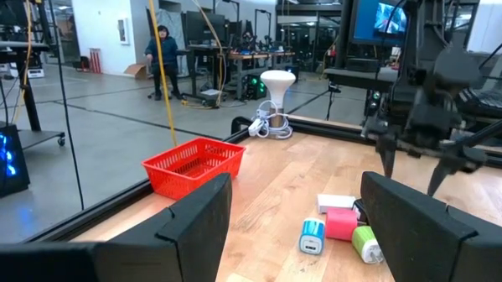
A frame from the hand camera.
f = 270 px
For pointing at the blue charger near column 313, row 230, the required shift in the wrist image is down.
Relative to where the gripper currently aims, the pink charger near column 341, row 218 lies 9cm right and 18cm down.
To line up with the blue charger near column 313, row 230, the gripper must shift right.
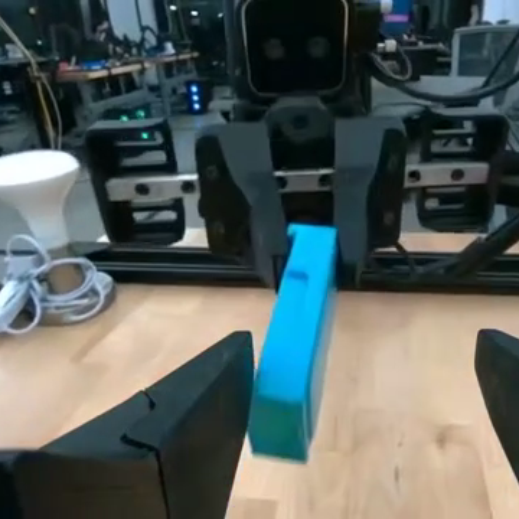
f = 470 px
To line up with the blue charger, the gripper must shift left.
